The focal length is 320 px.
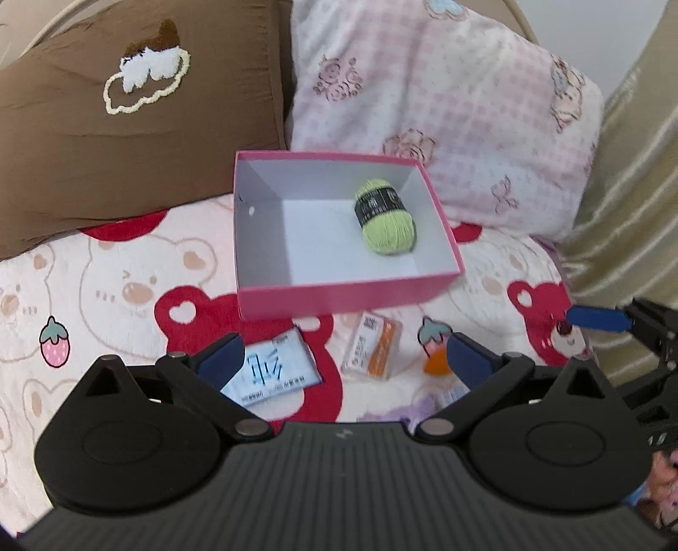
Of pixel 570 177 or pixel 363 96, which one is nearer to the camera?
pixel 363 96

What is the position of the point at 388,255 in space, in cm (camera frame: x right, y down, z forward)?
(7.6, -1.0, 50.7)

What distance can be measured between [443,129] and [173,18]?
45.4 cm

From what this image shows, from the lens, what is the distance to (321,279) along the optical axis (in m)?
0.460

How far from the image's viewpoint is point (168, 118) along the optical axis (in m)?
0.360

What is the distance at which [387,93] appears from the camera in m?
0.426

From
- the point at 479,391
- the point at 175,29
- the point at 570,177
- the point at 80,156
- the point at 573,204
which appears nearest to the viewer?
the point at 479,391

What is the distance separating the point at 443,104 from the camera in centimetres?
44.4

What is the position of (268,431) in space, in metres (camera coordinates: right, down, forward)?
(-0.016, 0.037, 0.060)

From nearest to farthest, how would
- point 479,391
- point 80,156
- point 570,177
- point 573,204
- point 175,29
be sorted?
point 479,391
point 175,29
point 80,156
point 570,177
point 573,204

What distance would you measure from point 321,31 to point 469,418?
18.90 inches

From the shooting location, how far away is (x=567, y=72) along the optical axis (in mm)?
401

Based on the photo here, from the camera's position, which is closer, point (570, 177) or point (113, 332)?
point (113, 332)

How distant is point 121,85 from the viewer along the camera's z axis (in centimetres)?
31.8

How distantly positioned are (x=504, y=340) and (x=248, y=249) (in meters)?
0.441

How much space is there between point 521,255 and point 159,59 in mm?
726

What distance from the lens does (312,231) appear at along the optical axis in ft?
1.626

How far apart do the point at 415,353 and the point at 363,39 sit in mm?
455

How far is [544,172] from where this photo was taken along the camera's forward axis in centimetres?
51.5

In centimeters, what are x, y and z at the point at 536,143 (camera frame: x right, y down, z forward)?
(36.2, -22.1, 47.9)

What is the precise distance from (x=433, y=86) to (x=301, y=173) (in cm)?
24.8

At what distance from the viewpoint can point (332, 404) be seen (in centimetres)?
37.6

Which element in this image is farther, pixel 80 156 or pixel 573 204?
pixel 573 204
